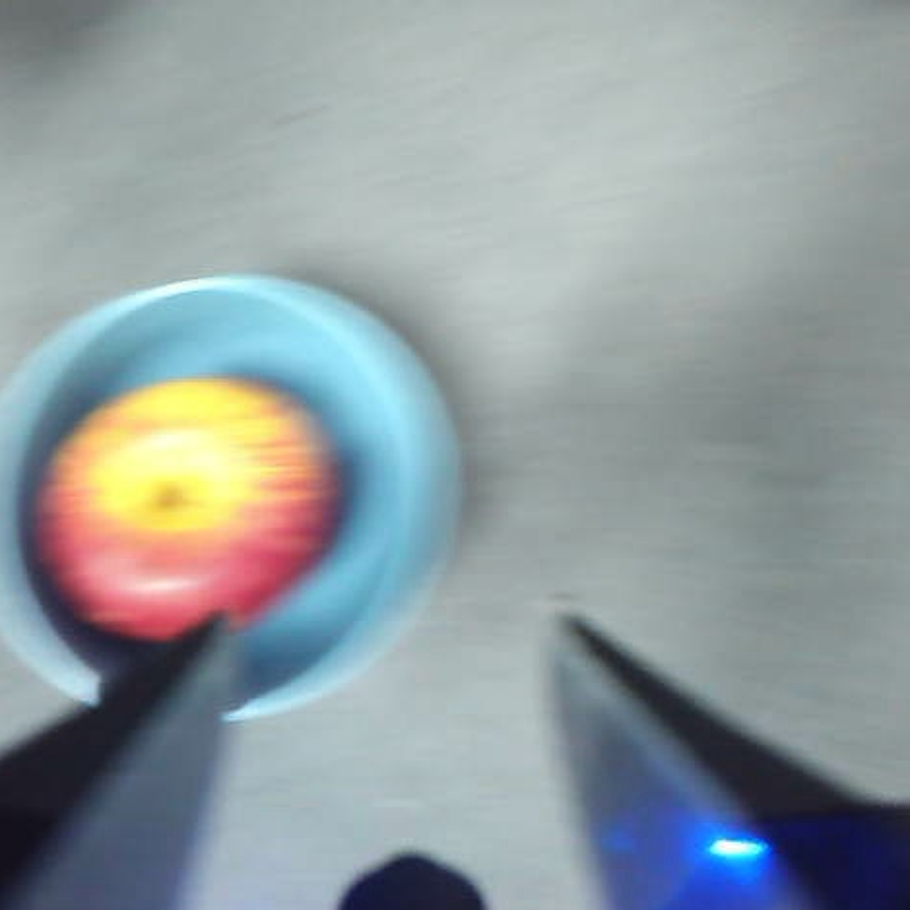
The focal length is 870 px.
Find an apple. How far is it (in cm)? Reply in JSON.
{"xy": [187, 499], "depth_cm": 22.4}
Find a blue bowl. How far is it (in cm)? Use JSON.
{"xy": [295, 338], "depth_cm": 26.4}
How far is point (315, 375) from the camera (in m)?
0.279
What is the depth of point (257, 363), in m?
0.280
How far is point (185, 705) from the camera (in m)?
0.103
